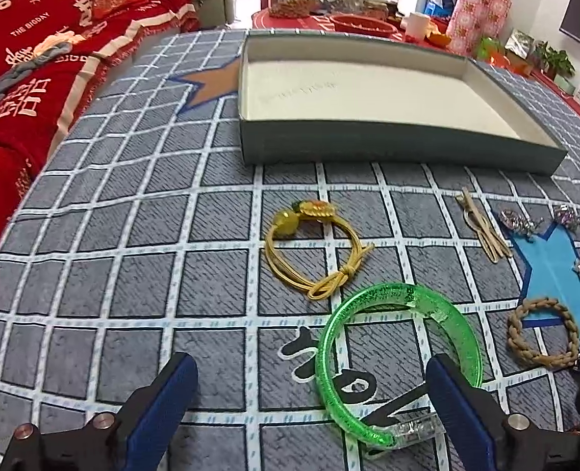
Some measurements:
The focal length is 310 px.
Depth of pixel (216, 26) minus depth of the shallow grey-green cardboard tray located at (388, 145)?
184.9 centimetres
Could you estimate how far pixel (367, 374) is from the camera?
12.2 centimetres
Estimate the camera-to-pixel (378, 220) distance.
17.6 centimetres
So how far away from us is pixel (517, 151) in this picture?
20.1 centimetres
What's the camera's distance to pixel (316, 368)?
12.3 centimetres
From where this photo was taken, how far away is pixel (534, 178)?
22.0 centimetres
